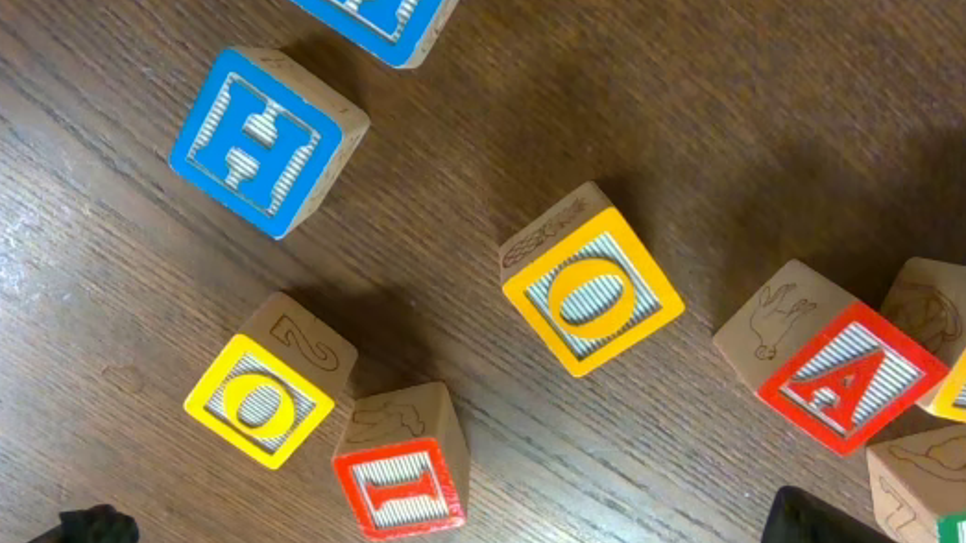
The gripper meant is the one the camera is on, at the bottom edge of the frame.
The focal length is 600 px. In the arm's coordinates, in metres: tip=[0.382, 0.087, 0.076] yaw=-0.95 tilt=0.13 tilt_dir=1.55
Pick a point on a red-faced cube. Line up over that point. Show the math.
Red-faced cube: at (403, 458)
Where the gripper would land: (459, 334)
Gap right in the image: about -0.012 m
Gap up in the image: about -0.023 m
Image right, in the arm's axes = (cos(yaw), sin(yaw)) = (cos(-0.95), sin(-0.95)) = (0.582, -0.813)
Image up, in the arm's axes = (-sin(yaw), cos(yaw)) = (0.813, 0.582)
Move = gap right * image right + gap up * image up = -0.012 * (0.582, -0.813) + (-0.023) * (0.813, 0.582) = (-0.026, -0.004) m
New position = tip + move = (0.382, 0.087) + (-0.026, -0.004) = (0.356, 0.083) m
Length of the move = sqrt((-0.026)^2 + (-0.004)^2) = 0.026 m
Lined up already (within 0.02 m)? 0.026 >= 0.02, so no
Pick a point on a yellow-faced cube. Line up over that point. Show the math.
Yellow-faced cube: at (588, 289)
Where the gripper would land: (459, 334)
Gap right in the image: about 0.030 m
Gap up in the image: about 0.025 m
Image right, in the arm's axes = (cos(yaw), sin(yaw)) = (cos(-0.95), sin(-0.95)) = (0.582, -0.813)
Image up, in the arm's axes = (-sin(yaw), cos(yaw)) = (0.813, 0.582)
Move = gap right * image right + gap up * image up = 0.030 * (0.582, -0.813) + 0.025 * (0.813, 0.582) = (0.038, -0.010) m
New position = tip + move = (0.382, 0.087) + (0.038, -0.010) = (0.420, 0.077) m
Length of the move = sqrt(0.038^2 + (-0.010)^2) = 0.039 m
Lined up already (within 0.02 m)? 0.039 >= 0.02, so no
